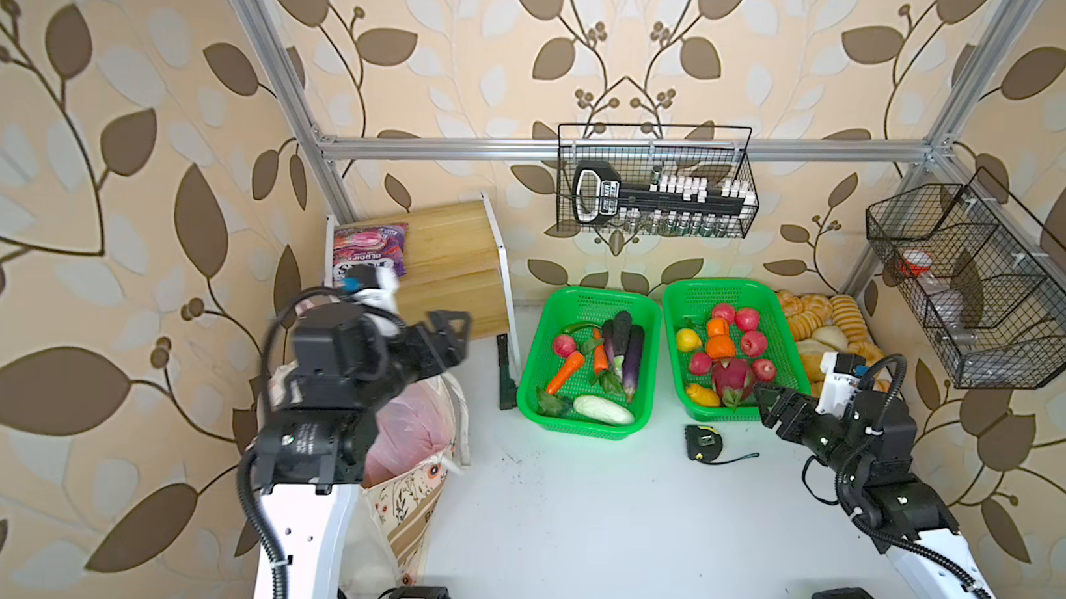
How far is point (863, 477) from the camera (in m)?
0.560
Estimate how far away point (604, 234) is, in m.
1.115
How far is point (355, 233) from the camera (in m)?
0.841
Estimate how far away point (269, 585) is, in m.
0.374
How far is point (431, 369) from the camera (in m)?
0.556
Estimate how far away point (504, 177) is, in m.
0.998
